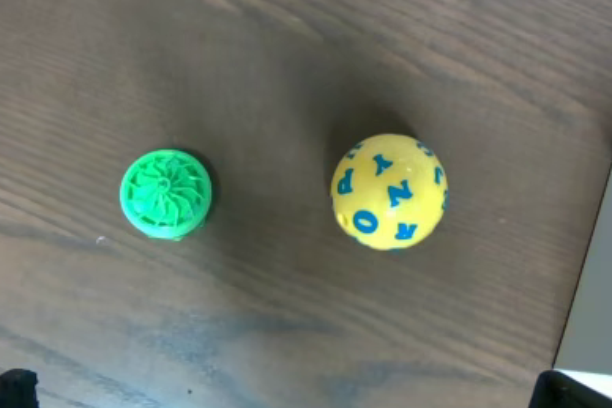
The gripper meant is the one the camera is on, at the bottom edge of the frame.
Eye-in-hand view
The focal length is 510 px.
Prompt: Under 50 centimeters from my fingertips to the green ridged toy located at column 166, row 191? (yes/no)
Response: Yes.

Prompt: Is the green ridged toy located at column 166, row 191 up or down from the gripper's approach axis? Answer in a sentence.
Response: In the gripper's frame, pointing straight at the green ridged toy located at column 166, row 191 requires the gripper to move down.

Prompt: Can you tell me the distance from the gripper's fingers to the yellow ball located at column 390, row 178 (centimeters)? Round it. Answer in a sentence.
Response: From the fingertips, the distance to the yellow ball located at column 390, row 178 comes to 19 centimeters.

